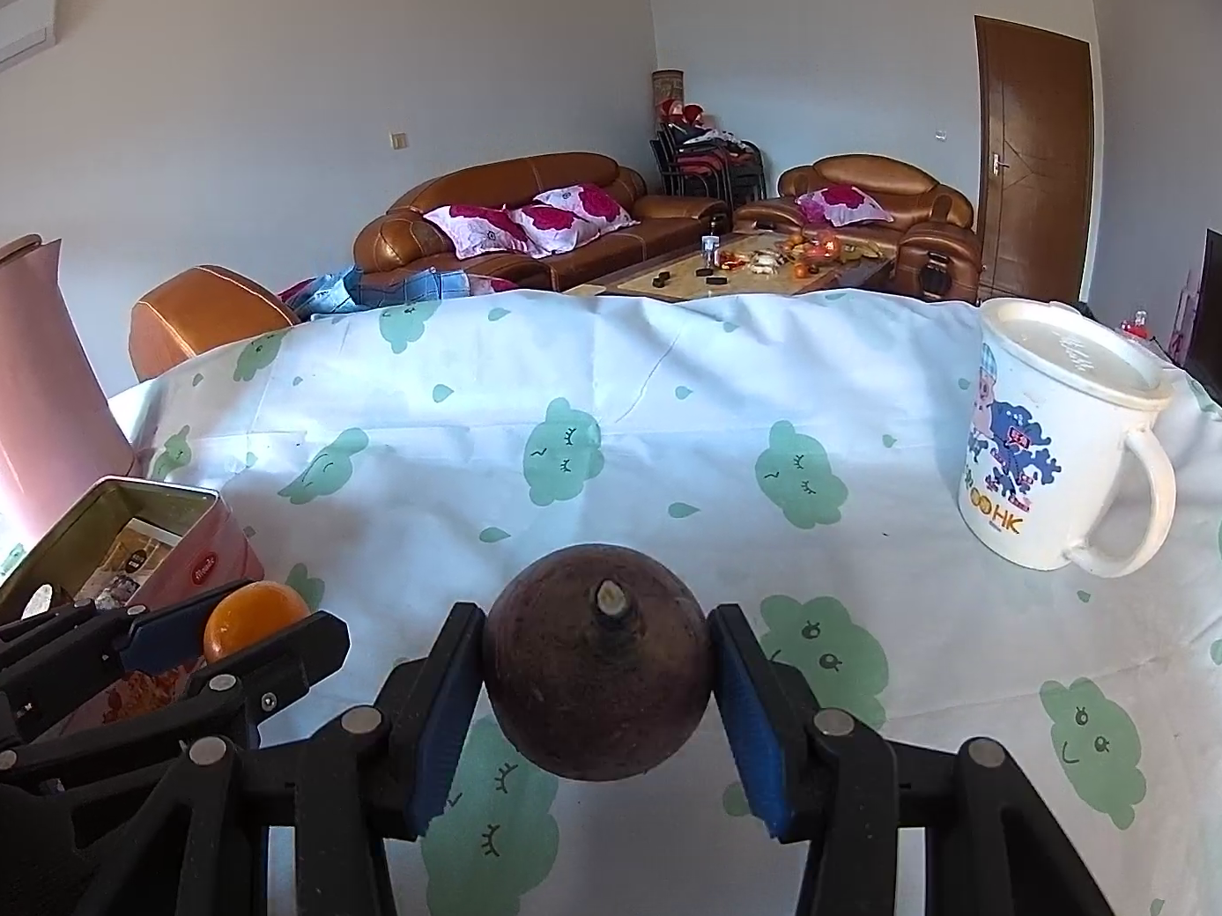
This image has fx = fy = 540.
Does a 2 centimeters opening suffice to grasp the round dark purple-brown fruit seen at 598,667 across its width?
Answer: No
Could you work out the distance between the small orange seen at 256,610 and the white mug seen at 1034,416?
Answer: Approximately 27.3 centimeters
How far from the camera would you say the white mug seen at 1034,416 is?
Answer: Approximately 15.3 centimeters
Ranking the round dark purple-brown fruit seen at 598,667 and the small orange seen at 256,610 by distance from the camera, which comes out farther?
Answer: The small orange
